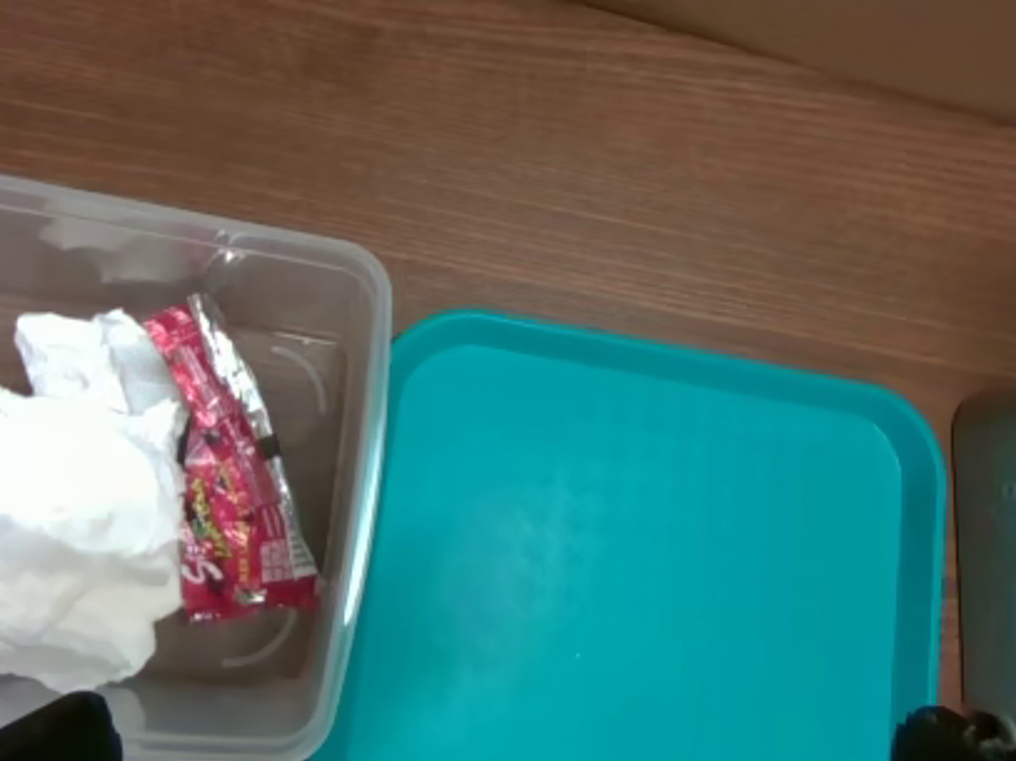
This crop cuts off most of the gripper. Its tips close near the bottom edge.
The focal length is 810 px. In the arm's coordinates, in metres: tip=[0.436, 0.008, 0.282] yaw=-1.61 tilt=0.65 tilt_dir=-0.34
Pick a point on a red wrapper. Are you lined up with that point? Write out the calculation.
Red wrapper: pixel (248, 570)
Where the gripper would land if lowered straight down: (366, 620)
Error right in the picture: about -0.052 m
Error up in the picture: about 0.021 m
Picture right, in the arm's axes = (cos(yaw), sin(yaw)) = (cos(-1.61), sin(-1.61)) = (-0.039, -0.999)
Picture up, in the arm's axes = (-sin(yaw), cos(yaw)) = (0.999, -0.039)
Move = error right * picture right + error up * picture up = -0.052 * (-0.039, -0.999) + 0.021 * (0.999, -0.039) = (0.023, 0.051) m
Goal = tip + move = (0.436, 0.008) + (0.023, 0.051) = (0.459, 0.059) m
Distance to move = sqrt(0.023^2 + 0.051^2) = 0.056 m
Lined up (within 0.02 m)? 0.056 >= 0.02, so no
